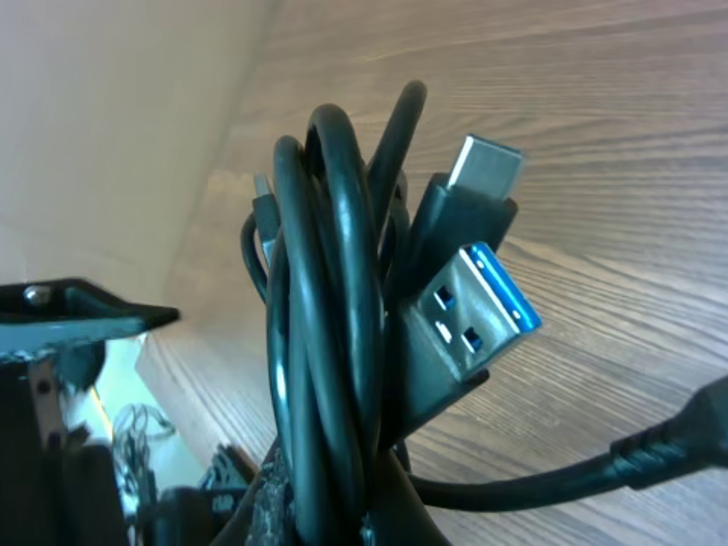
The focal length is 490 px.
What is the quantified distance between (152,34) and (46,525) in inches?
35.40

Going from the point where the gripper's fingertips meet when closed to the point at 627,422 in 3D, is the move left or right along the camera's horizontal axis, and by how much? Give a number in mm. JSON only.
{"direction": "right", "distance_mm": 189}

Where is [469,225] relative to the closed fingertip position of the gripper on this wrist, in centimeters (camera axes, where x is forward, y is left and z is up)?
(-1.7, -2.0, 4.2)

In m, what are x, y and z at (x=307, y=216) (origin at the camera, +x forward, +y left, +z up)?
(0.069, 0.008, 0.008)

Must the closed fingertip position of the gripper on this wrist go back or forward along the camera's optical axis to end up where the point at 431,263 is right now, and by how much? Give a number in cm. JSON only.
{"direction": "back", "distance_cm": 1.7}

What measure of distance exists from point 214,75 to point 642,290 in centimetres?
85.2

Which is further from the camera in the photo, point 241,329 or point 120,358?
point 120,358

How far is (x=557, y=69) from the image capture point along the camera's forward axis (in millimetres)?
476

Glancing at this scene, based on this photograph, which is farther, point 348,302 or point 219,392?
point 219,392

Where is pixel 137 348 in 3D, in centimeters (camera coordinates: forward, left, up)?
(97.4, 45.7, -15.1)

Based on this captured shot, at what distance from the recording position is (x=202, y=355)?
78.6 centimetres

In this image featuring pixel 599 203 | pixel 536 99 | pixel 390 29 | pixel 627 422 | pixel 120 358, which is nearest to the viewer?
pixel 627 422

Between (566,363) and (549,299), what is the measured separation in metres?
0.055

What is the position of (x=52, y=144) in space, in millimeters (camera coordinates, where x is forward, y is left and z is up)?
(800, 522, 215)

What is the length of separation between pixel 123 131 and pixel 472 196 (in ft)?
3.065

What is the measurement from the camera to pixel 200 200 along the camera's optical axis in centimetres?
95.6

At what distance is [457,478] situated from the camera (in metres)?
0.427

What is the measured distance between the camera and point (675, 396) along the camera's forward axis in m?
0.336

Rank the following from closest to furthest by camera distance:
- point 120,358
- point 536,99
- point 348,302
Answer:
point 348,302 → point 536,99 → point 120,358

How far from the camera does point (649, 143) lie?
0.396 metres

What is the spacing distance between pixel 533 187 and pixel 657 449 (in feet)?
1.303

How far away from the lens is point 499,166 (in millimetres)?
80

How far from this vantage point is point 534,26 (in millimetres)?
510

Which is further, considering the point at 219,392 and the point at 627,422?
the point at 219,392

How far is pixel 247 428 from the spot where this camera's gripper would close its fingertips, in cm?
60.0

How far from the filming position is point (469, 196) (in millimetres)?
79

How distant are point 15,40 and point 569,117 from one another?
0.807 meters
